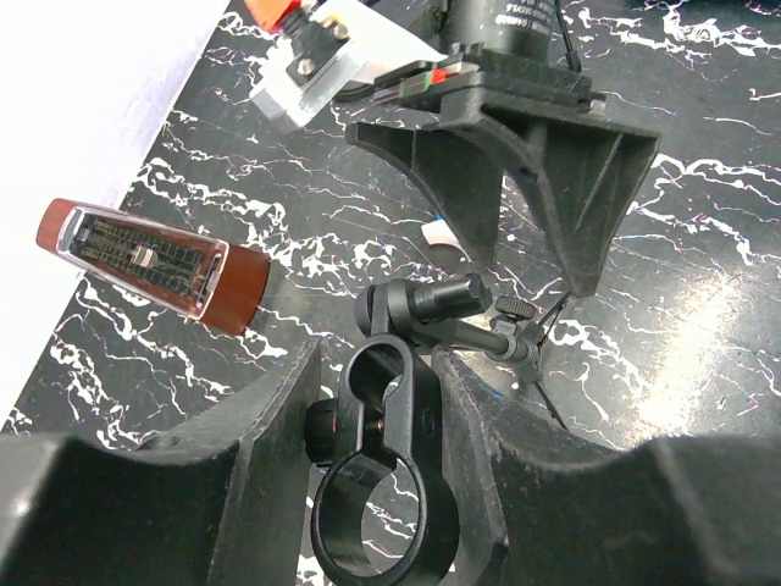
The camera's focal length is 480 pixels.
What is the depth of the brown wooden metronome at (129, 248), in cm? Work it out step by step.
Actual size ≈ 20.5 cm
Edge pixels: (44, 216), (260, 298)
Size in the image = √((260 - 44)² + (298 - 216)²) = 231 px
Distance from the camera = focal length × actual size / size in the image = 480 × 20.5 / 231 = 42.6 cm
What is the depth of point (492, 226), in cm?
30.5
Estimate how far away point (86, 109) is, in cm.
50.8
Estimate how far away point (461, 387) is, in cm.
11.2
